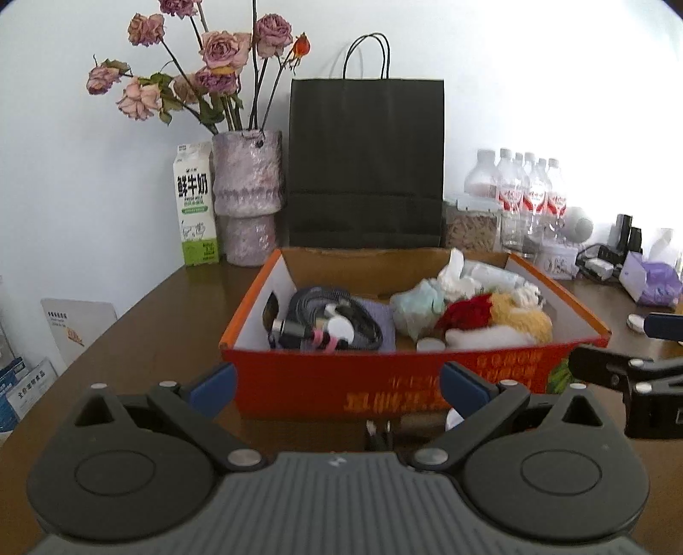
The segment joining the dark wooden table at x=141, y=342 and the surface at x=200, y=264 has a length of 0.270 m.
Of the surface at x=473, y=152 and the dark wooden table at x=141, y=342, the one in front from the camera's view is the dark wooden table at x=141, y=342.
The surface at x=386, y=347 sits 0.312 m from the camera.
